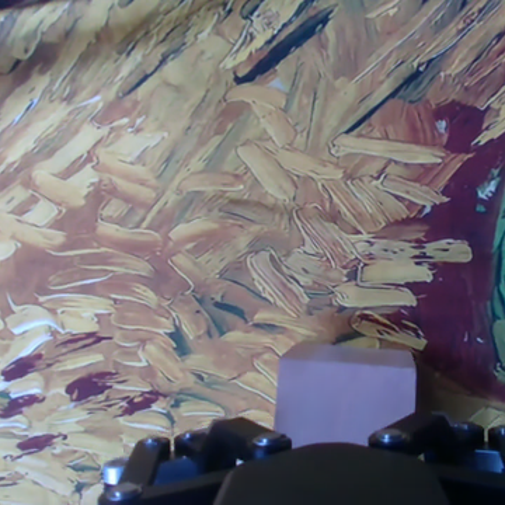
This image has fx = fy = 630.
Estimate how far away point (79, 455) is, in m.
0.334
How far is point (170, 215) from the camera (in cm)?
33.6
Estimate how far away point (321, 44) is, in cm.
33.4
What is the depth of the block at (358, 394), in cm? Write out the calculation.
Physical size ≈ 5.8 cm
Edges: (277, 394), (415, 394)
Apparent size = 415 - 277 = 138 px
Distance from the camera = focal length * physical size / apparent size = 630 * 5.8 / 138 = 26.5 cm
